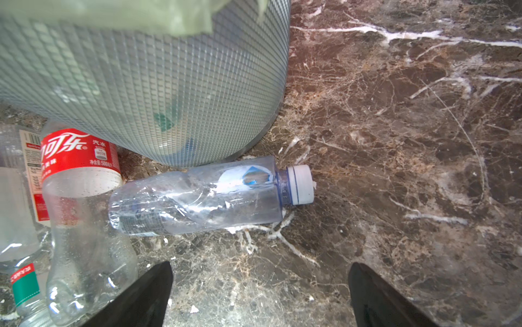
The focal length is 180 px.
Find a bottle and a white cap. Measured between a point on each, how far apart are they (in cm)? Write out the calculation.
Bottle: pixel (236, 193), depth ≈ 14.6 cm
White cap: pixel (300, 174), depth ≈ 15.0 cm
Difference in the image plane ≈ 5.3 cm
Depth difference = 15.0 − 14.6 = 0.4 cm
Total distance = √(difference in the image plane² + depth difference²) = √(5.3² + 0.4²) = 5.3 cm
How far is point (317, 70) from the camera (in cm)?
22.4
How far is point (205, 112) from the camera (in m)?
0.130
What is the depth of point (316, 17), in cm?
24.6
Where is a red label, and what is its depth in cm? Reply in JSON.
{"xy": [71, 149], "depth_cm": 18.2}
